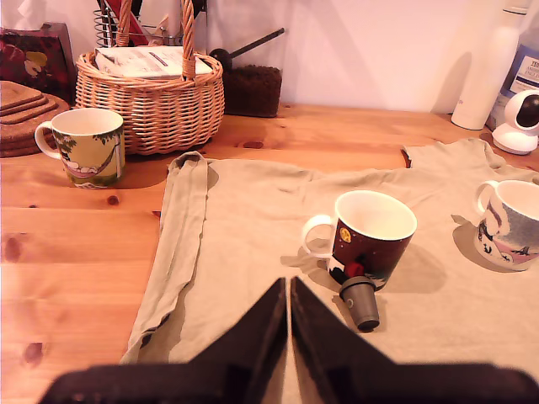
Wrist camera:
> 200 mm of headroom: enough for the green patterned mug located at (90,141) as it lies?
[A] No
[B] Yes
[B] Yes
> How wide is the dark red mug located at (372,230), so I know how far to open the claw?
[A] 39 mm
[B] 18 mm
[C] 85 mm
[C] 85 mm
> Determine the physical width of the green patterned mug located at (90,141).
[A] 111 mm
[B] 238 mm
[A] 111 mm
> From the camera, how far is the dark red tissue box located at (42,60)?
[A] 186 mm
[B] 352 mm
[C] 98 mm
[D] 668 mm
[D] 668 mm
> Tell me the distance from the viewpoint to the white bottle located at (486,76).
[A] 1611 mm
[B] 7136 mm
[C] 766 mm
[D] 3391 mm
[C] 766 mm
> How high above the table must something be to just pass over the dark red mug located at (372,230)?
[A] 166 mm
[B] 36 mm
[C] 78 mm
[C] 78 mm
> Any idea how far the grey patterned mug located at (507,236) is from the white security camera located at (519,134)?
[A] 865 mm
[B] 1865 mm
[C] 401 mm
[C] 401 mm
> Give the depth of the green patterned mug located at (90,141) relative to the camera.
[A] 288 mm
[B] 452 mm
[B] 452 mm
